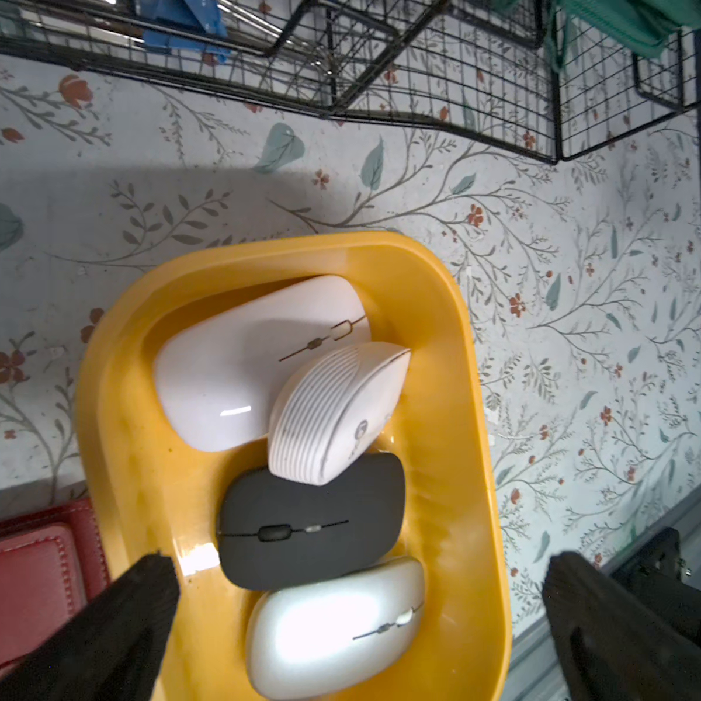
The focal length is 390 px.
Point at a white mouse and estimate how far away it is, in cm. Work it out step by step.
Location: (225, 366)
Edge pixels: (163, 407), (367, 323)
Size in pixels = √((367 - 163)² + (407 - 323)²) = 221 px
Physical size ≈ 10.6 cm
Depth = focal length × physical size / size in pixels = 390 × 10.6 / 221 = 18.7 cm
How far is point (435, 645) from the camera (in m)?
0.234
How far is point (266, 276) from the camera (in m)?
0.177
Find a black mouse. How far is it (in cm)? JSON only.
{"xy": [299, 534], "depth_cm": 18.9}
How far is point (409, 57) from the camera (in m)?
0.251
